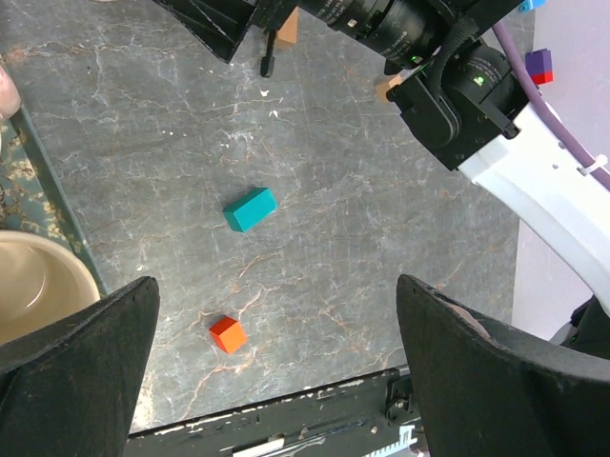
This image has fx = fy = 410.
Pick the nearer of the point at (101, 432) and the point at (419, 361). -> the point at (101, 432)
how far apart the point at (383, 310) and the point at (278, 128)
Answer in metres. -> 0.301 m
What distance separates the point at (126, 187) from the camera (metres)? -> 0.366 m
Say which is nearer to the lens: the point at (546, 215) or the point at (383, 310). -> the point at (546, 215)
